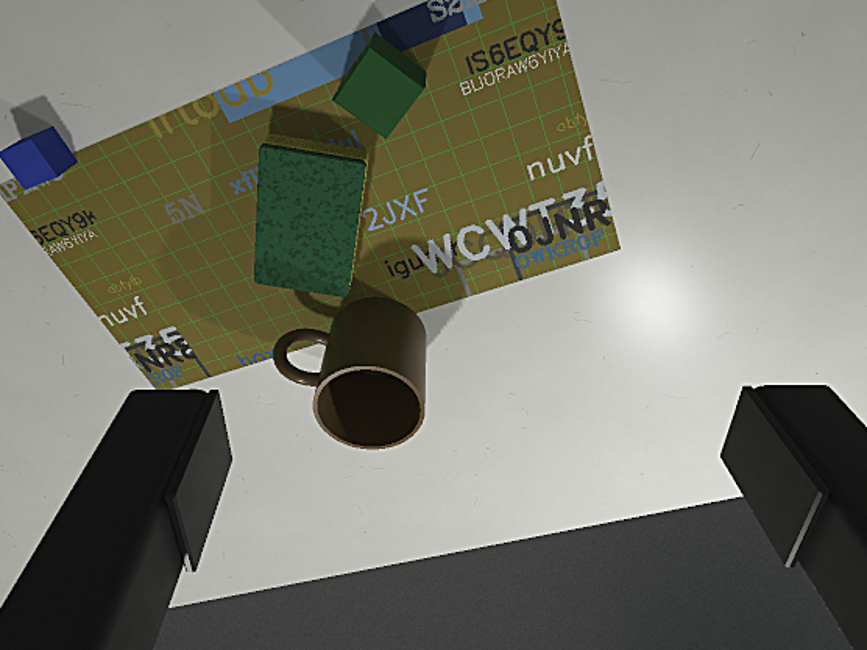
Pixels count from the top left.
please estimate depth for the block at (381, 86)
Answer: 35.9 centimeters.
The sponge at (307, 214), relative to the gripper: left side or right side?
Answer: Looks like left.
Work out how far the gripper fingertips are from the block at (38, 158).
Answer: approx 41.1 centimeters
Is the gripper going to be short of the mug even after moving 20 centimeters in the direction it points?
Answer: yes
